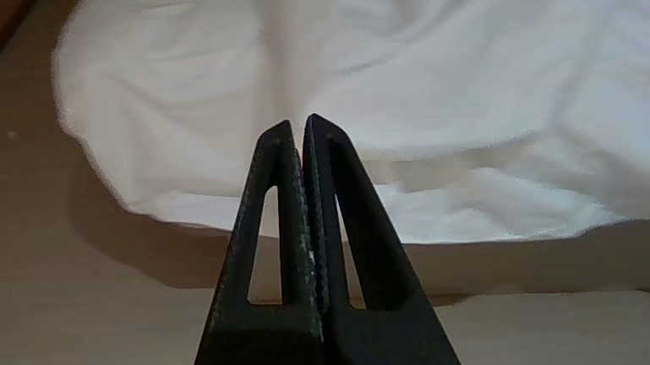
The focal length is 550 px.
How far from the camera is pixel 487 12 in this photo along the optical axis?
490mm

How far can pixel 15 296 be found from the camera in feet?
3.359

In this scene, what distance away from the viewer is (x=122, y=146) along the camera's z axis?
2.252 ft

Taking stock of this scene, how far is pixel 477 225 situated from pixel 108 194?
878 mm

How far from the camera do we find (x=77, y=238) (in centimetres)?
112.5

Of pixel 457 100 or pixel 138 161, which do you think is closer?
pixel 457 100

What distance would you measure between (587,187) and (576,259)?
1.227 feet

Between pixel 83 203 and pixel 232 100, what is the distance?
2.379 feet

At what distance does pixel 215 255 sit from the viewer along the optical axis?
1.084m

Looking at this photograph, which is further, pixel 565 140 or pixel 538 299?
pixel 538 299

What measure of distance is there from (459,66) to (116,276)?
0.824m

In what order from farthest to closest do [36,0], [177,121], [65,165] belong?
[36,0] > [65,165] > [177,121]

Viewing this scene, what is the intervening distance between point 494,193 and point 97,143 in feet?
1.568

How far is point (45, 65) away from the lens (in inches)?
61.58

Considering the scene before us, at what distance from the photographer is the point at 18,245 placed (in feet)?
3.644

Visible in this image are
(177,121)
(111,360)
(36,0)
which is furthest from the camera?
(36,0)

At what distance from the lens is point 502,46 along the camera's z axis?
0.503 m

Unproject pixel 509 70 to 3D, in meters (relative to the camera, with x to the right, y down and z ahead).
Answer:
(0.162, -0.101, 0.511)

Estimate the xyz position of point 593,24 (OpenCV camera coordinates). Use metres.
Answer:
(0.243, -0.146, 0.530)

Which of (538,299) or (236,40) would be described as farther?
(538,299)

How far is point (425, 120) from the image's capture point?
0.507 meters

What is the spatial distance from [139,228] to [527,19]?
2.924 feet

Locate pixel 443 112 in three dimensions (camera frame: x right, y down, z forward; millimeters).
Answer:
(104, -63, 507)
